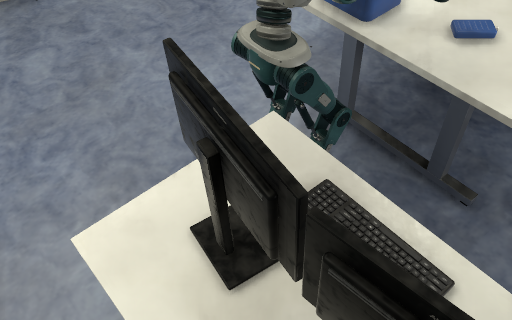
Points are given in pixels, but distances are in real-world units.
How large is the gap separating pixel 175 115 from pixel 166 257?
5.172ft

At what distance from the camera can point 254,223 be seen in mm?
966

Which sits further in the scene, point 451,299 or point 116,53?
point 116,53

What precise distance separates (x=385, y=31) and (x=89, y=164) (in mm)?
1621

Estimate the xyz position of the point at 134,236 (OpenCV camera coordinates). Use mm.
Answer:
(-334, 210, 1311)

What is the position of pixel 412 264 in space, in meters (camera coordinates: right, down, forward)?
(0.394, 0.263, 1.201)

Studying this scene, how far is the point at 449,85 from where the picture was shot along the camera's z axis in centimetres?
174.0

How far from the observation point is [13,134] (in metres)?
2.699

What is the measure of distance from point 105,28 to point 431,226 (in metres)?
2.507

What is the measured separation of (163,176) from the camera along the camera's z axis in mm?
2449

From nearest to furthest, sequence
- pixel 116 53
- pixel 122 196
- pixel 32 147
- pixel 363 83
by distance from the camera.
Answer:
1. pixel 122 196
2. pixel 32 147
3. pixel 363 83
4. pixel 116 53

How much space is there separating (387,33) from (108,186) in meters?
1.520

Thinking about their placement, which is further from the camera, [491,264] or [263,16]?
[491,264]

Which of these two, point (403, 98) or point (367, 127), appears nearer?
point (367, 127)

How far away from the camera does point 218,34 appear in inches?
127.09

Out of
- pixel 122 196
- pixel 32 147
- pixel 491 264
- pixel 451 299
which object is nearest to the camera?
pixel 451 299

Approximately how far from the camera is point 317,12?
2.098 m

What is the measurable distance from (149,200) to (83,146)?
4.573ft

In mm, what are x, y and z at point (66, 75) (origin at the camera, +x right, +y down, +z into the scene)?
(-1201, -535, 3020)

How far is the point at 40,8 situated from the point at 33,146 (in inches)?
56.89

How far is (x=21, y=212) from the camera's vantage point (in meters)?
2.344

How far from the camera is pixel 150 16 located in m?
3.408

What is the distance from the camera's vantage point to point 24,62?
3.128m
